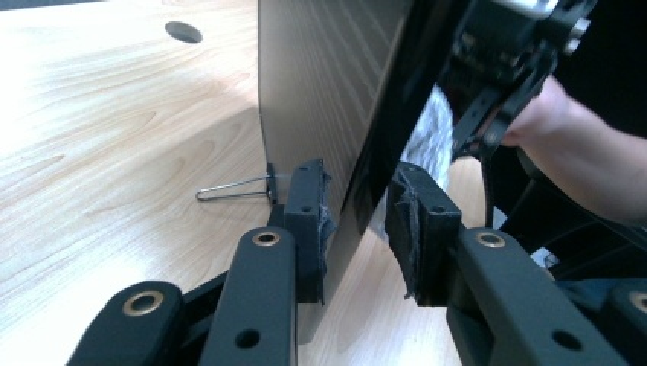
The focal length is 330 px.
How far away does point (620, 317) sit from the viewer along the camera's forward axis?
56 millimetres

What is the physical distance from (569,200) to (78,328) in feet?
1.830

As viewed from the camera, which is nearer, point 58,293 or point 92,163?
point 58,293

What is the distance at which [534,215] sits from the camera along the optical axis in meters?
0.498

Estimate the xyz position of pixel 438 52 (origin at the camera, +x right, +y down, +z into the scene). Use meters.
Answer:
(0.022, -0.025, 0.062)

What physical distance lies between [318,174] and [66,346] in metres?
0.209

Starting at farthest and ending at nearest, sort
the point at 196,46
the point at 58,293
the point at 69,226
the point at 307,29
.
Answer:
the point at 196,46 > the point at 69,226 > the point at 58,293 > the point at 307,29

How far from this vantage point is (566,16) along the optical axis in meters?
0.162

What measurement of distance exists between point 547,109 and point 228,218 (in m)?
0.280

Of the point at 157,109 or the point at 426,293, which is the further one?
the point at 157,109

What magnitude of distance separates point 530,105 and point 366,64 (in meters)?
0.216

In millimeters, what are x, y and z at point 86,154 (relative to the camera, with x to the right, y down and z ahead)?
(-201, -24, 280)

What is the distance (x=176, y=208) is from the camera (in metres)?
0.287

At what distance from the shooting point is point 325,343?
0.272m

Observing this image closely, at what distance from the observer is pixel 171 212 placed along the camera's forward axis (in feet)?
0.928

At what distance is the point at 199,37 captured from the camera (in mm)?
467

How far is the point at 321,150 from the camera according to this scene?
0.445ft

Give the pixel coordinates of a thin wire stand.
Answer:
[232, 189]
